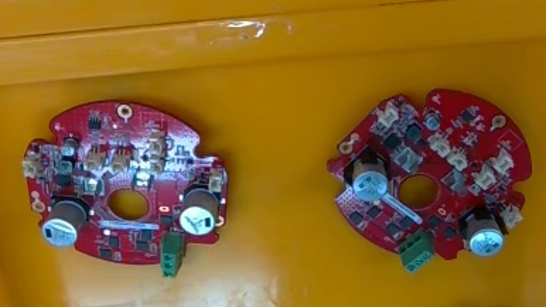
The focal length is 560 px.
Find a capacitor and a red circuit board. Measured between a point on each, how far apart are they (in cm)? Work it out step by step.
Capacitor: at (65, 221), depth ≈ 24.5 cm
Red circuit board: at (111, 146), depth ≈ 24.9 cm
Gap across the image ≈ 3.8 cm
Depth gap = 24.9 - 24.5 = 0.4 cm
Straight-line distance = √(gap across the image² + depth gap²) = √(3.8² + 0.4²) = 3.8 cm
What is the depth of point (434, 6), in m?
0.18
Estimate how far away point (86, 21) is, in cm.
17.5
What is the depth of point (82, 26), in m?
0.18
